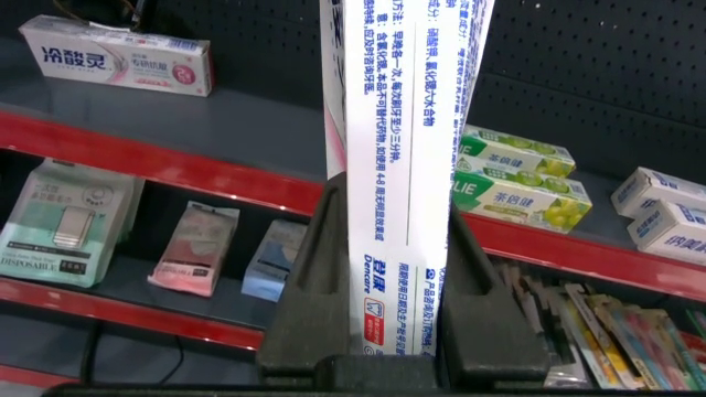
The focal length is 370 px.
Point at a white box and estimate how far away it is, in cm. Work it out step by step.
Location: (667, 231)
Opposite edges: (664, 256), (676, 204)
Apparent span = √((676 - 664)² + (256 - 204)²) = 53 px
Real span ≈ 6.0 cm
Depth = focal length · real span / apparent span = 370 · 6.0 / 53 = 41.9 cm
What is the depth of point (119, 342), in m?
1.027
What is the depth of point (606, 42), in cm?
56.0
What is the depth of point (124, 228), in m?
0.751
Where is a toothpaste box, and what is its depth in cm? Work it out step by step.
Location: (84, 53)
Opposite edges: (112, 83), (119, 30)
Apparent span = √((119 - 112)² + (83 - 30)²) = 53 px
Real span ≈ 6.6 cm
Depth = focal length · real span / apparent span = 370 · 6.6 / 53 = 46.1 cm
